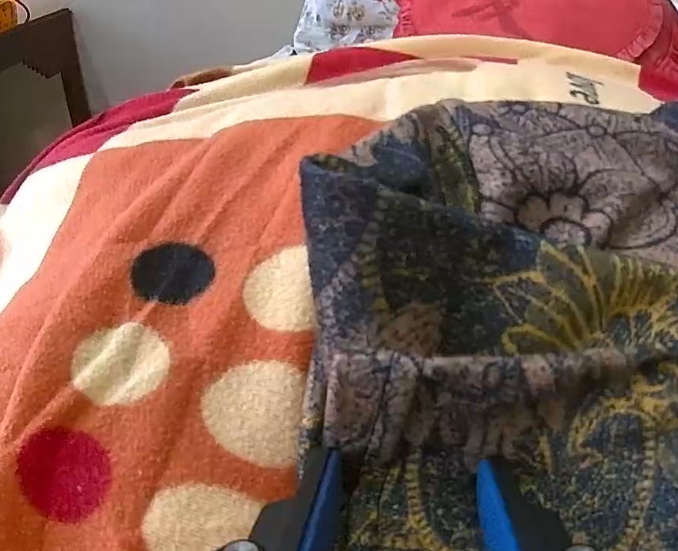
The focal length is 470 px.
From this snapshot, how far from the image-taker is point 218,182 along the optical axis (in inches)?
7.45

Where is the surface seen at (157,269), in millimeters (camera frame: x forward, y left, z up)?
(161, 65, 4)

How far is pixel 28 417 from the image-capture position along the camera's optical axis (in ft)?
0.38

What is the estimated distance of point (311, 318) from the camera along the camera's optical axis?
0.460ft

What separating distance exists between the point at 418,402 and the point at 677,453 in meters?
0.07

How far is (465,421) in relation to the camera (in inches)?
4.05

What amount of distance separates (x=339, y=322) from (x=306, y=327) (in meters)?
0.03

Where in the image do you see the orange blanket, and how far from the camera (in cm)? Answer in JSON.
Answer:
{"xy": [65, 298], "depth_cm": 15.3}

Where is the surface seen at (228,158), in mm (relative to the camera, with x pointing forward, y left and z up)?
(199, 49, 51)

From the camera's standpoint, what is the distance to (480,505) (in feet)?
0.30

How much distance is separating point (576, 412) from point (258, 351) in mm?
89

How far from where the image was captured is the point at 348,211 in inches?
4.51

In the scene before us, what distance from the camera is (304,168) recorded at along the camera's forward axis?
11.7cm

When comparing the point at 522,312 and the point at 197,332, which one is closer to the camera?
the point at 522,312

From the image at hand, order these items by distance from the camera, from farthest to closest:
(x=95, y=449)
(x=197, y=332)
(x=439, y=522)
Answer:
(x=197, y=332), (x=95, y=449), (x=439, y=522)

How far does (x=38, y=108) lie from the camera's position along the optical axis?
130.4 cm

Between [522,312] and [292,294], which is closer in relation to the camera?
[522,312]

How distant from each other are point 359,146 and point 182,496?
0.11 meters
